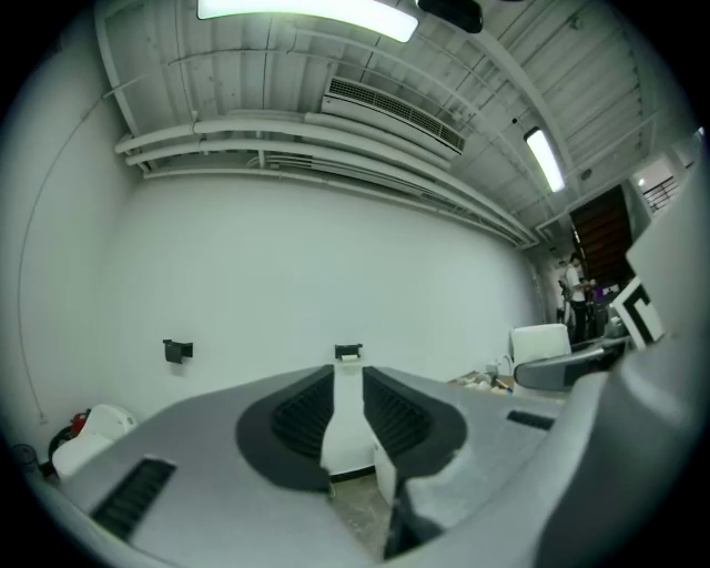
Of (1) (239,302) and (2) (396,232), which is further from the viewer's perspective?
(2) (396,232)

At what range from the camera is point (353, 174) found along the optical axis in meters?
1.429

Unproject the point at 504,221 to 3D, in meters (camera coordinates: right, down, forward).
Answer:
(2.307, -0.967, 1.992)

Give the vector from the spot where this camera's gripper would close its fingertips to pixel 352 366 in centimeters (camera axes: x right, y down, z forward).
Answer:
(-2.6, 51.4, 96.3)

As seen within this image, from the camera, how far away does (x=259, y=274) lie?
1.038 m

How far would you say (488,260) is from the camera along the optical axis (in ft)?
6.790

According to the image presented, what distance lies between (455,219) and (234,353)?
2.739m

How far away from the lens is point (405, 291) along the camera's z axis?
1385 mm

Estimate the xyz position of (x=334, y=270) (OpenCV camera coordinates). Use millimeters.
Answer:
(-151, -101, 1226)

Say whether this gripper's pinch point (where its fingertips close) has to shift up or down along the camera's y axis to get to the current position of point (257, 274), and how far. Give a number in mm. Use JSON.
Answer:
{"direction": "up", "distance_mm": 115}

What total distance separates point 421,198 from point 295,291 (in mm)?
1702

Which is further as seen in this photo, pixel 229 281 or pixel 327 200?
pixel 327 200

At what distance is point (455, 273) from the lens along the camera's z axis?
1683 mm

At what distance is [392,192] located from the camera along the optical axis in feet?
5.521

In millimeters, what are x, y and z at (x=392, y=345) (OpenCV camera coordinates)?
(283, 470, 1210)

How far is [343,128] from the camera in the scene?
986 mm

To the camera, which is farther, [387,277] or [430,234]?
[430,234]

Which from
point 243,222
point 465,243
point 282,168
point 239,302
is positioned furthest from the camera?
point 465,243

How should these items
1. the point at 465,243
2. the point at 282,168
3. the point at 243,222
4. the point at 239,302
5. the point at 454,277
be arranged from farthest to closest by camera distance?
the point at 465,243 > the point at 454,277 > the point at 282,168 > the point at 243,222 > the point at 239,302

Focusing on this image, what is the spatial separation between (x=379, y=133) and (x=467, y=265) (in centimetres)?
170.3

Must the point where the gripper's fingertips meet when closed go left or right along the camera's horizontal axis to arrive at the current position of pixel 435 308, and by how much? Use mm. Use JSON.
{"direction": "right", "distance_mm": 735}

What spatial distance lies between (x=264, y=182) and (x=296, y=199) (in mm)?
346

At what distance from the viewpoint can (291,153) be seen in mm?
1160

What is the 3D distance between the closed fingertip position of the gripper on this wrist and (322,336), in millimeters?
1028

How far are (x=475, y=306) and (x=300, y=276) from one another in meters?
1.870

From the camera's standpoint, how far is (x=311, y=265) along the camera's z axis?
1.175 meters

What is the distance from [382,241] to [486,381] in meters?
1.442
